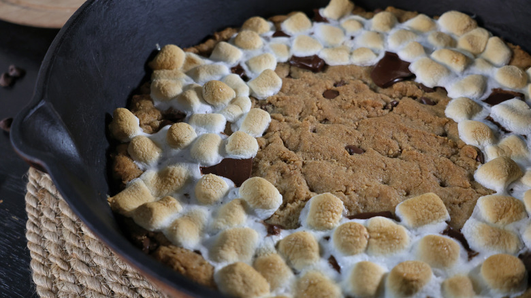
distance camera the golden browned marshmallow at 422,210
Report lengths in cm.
I'd estimate 27.7 centimetres.
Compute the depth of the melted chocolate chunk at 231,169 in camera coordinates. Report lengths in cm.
Its depth is about 29.6 centimetres.
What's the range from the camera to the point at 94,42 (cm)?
Depth: 30.8 centimetres.
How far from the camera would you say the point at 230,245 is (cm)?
Estimated at 26.5 centimetres.
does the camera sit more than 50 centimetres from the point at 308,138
no
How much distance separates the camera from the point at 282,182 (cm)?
Roughly 29.5 centimetres from the viewpoint.
